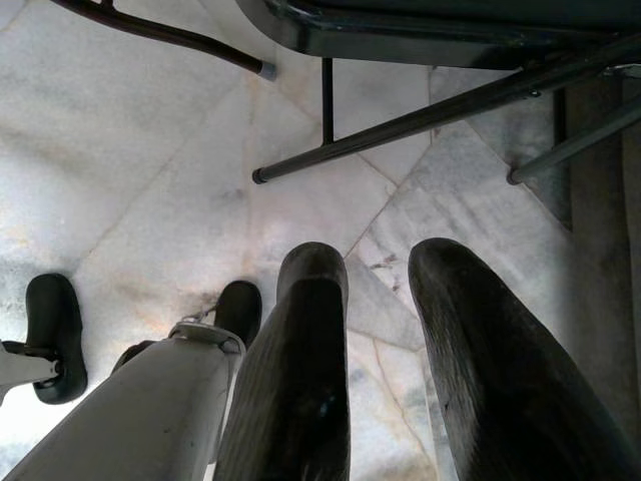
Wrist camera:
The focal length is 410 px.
Input: Work out which of the tiled floor @ [129, 160] and the chair legs @ [400, 129] is closer to the camera.
Output: The chair legs.
Input: Compare the depth of the surface at [576, 49] and the surface at [263, 287]; which is closer to the camera?
Output: The surface at [576, 49].
Input: Distance of the surface at [429, 93] from camera < 100 centimeters? Write 1 for yes and 0 for no.
Output: 1
Input: what is distance of the surface at [183, 129] to the camera
Measure in cm.
Output: Approximately 65.5 centimeters.
Input: what is distance of the surface at [220, 311] to the camera
Measure in cm.
Output: Approximately 61.8 centimeters.
Input: Measure the straight-line distance from the surface at [416, 193] to the surface at [183, 129]. Measure in cm.
Output: Approximately 39.7 centimeters.
Input: What's the camera's distance to the surface at [183, 14]? Measure in cm.
Output: Approximately 65.6 centimeters.
